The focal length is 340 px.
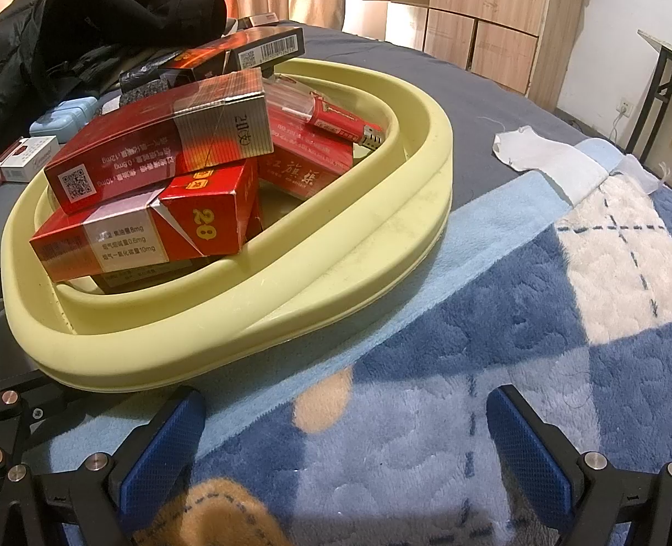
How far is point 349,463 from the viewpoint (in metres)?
0.090

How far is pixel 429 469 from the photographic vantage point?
0.089m

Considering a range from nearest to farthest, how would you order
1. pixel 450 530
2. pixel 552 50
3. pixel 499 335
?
pixel 450 530 → pixel 499 335 → pixel 552 50

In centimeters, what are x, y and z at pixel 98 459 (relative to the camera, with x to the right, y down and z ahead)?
(-6.1, 4.7, 6.3)

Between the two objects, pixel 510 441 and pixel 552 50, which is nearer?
pixel 510 441

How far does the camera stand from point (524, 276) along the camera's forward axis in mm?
131

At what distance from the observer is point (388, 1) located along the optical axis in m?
1.898

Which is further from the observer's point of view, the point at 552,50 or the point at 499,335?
the point at 552,50

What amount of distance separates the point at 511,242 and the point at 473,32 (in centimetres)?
190.5

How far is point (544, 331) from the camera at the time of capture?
0.116 metres

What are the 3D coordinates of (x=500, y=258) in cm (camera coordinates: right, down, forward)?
(7.0, -0.6, 13.7)

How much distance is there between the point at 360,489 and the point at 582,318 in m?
0.110

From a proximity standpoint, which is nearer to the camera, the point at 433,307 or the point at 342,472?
the point at 342,472

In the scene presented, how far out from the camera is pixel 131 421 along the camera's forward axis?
94 millimetres

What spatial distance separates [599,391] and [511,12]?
1841 millimetres

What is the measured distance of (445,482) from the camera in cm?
8.7

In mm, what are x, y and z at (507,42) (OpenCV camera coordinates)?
(830, -1140, 1266)

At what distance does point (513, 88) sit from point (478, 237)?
171.0 cm

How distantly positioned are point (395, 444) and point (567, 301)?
0.309 ft

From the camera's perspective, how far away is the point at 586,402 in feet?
0.316

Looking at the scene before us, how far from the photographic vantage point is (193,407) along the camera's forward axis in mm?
94

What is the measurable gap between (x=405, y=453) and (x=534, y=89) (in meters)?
1.822

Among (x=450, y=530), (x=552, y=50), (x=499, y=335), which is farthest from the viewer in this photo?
(x=552, y=50)
